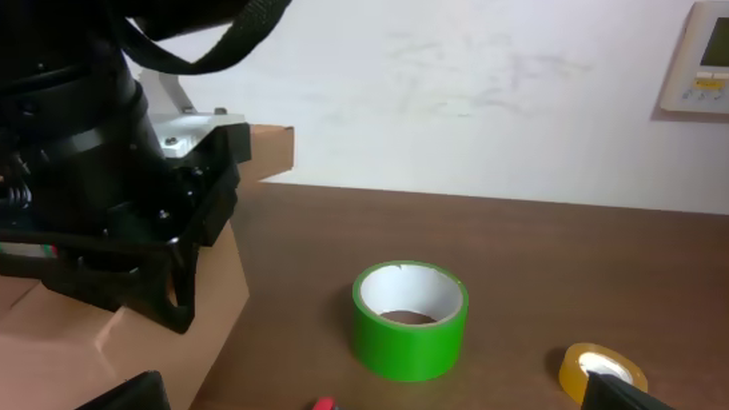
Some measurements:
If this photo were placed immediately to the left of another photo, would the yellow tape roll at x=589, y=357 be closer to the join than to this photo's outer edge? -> yes
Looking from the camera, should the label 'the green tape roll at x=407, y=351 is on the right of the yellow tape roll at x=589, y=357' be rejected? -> yes
